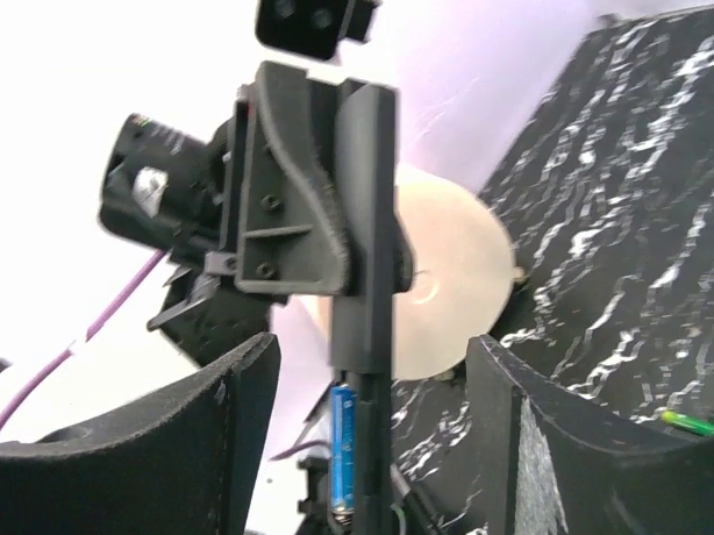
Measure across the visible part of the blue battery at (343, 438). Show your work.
Physical size ≈ 4.5 cm
Edge pixels: (343, 384), (343, 521)
Apparent size = 521 - 384 = 137 px
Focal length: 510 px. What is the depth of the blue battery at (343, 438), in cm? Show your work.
Depth = focal length × physical size / apparent size = 510 × 4.5 / 137 = 16.8 cm
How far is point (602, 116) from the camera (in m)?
0.683
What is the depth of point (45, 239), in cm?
64.5
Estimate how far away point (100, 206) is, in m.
0.280
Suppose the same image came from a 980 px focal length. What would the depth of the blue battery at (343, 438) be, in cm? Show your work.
Depth = focal length × physical size / apparent size = 980 × 4.5 / 137 = 32.2 cm
